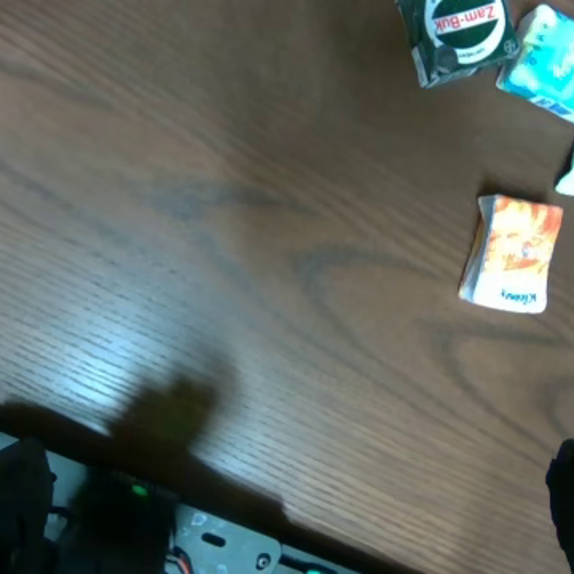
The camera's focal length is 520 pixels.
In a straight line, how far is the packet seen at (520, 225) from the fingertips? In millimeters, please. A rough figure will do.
289 millimetres
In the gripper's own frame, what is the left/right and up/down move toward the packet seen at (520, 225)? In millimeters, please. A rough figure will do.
right: 145 millimetres; down: 38 millimetres
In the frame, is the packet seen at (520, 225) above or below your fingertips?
above
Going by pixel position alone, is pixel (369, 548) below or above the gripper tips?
below
